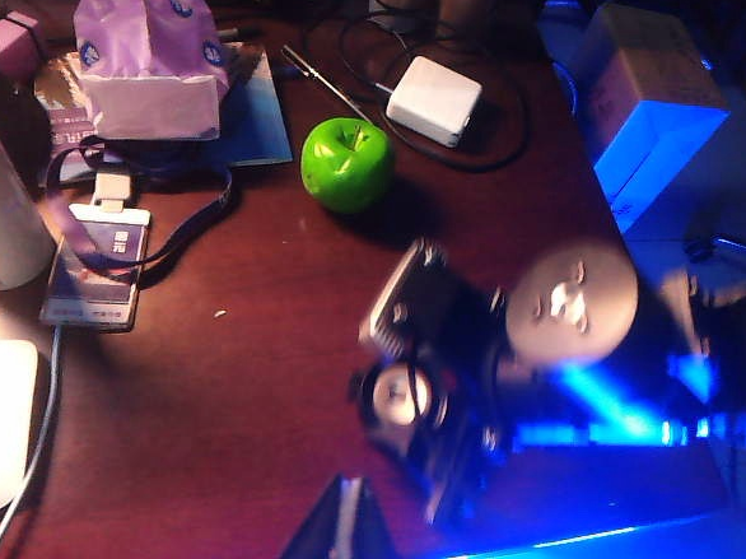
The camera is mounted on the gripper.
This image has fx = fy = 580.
### What direction should the gripper shift laterally to get farther from the green apple?
right

### Spatially speaking, is the gripper on the right-hand side of the lanyard badge? Answer yes or no.
yes

### Which way do you shift the gripper sideways to widen the gap between it and the purple tissue pack?
right

### Is advancing the gripper 220 mm enough to take its fingertips past the purple tissue pack? Answer yes or no.
no

### Would advancing the gripper 200 mm along its pointing direction carry the fingertips beyond the point level with the lanyard badge? Answer yes or no.
no

### Toward the purple tissue pack, does the lanyard badge need to move up or down in the image?
up

